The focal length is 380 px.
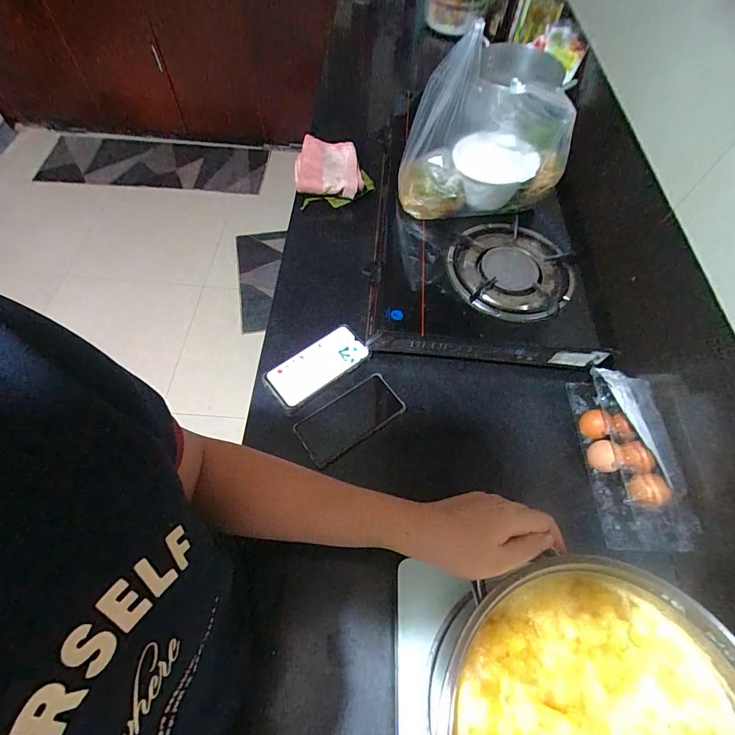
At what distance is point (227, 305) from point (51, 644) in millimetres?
1647

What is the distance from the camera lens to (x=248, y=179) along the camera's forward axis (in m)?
2.12

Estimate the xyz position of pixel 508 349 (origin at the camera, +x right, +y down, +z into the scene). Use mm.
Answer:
(215, -28, 585)

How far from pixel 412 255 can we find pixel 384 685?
68.1 centimetres

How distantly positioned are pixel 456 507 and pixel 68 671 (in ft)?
0.87

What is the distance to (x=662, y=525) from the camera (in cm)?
49.9

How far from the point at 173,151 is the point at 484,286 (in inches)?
87.88

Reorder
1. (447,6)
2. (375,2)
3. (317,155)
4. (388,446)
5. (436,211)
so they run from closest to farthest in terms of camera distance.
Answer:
1. (388,446)
2. (436,211)
3. (317,155)
4. (447,6)
5. (375,2)

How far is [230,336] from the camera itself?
164.5cm

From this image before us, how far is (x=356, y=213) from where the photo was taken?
2.710 ft

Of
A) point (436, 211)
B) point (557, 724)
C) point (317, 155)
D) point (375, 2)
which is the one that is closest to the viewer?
point (557, 724)

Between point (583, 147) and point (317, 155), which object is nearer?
point (583, 147)

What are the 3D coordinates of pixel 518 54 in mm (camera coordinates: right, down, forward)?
(276, -572, 700)

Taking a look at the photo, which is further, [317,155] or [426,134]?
[317,155]

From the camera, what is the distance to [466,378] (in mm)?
625

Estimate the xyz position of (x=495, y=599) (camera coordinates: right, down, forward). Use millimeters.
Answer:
(104, 189, 312)

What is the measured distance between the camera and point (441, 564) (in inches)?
12.36

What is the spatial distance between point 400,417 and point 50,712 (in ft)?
1.54

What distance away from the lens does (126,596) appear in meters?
0.20

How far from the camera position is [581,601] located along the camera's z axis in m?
0.34

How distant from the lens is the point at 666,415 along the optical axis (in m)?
0.57

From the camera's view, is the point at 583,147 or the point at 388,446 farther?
the point at 583,147

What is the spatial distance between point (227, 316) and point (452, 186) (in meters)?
1.27
